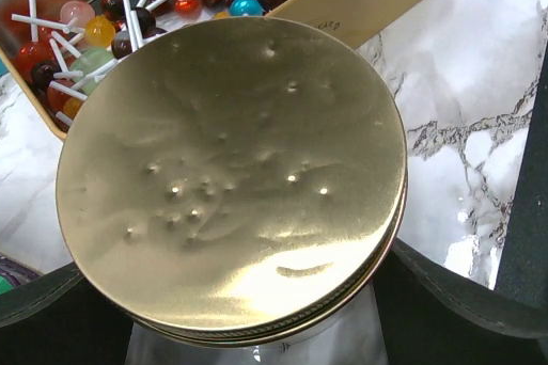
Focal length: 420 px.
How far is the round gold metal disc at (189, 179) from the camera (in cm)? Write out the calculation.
Actual span ≈ 7.9 cm
Opposite edges: (57, 179), (406, 179)
Span in the image = 406 − 57 = 349 px
Distance = focal length × actual span ÷ span in the image = 420 × 7.9 ÷ 349 = 9.5 cm
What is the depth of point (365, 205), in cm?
8.8
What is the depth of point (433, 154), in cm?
16.8
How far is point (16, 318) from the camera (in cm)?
7.5
